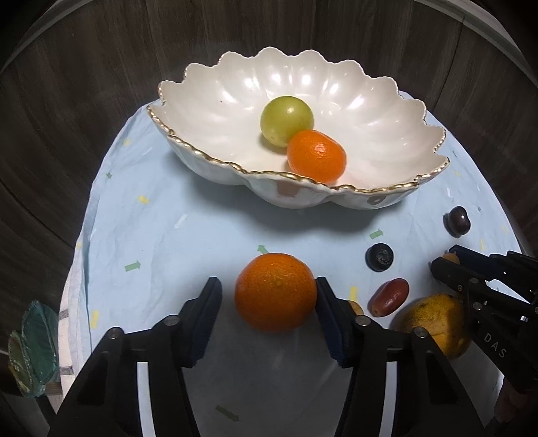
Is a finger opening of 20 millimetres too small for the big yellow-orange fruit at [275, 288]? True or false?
True

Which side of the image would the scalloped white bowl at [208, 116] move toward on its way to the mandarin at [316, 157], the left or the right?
Right

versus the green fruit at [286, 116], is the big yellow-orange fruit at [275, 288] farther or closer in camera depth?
Closer

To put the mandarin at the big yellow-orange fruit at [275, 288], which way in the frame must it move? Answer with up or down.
Down

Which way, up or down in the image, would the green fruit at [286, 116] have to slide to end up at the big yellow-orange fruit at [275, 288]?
Down

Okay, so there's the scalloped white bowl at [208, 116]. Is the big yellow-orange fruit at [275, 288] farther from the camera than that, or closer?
Closer

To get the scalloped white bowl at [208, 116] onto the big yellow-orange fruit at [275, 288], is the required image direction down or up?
Down

